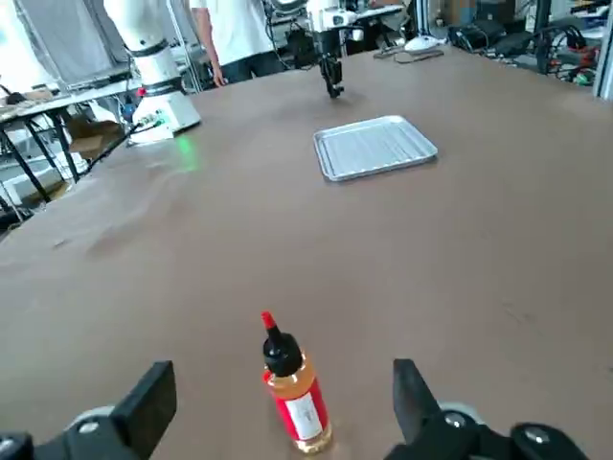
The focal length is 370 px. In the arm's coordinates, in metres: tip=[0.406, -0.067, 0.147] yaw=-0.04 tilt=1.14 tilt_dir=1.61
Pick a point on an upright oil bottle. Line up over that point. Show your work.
Upright oil bottle: pixel (296, 391)
Going straight down, the gripper lands: below the picture
Offset right in the picture ~ -0.014 m
Offset up in the picture ~ 0.037 m
Picture right, in the arm's axes = (cos(yaw), sin(yaw)) = (cos(-0.04), sin(-0.04)) = (0.999, -0.040)
Picture up, in the arm's axes = (-sin(yaw), cos(yaw)) = (0.040, 0.999)
Move = offset right * picture right + offset up * picture up = -0.014 * (0.999, -0.040) + 0.037 * (0.040, 0.999) = (-0.013, 0.038) m
Target = tip + move = (0.406, -0.067) + (-0.013, 0.038) = (0.393, -0.029) m
Distance to move = sqrt((-0.013)**2 + 0.038**2) = 0.040 m
Lined up already (within 0.02 m)? 0.040 >= 0.02, so no
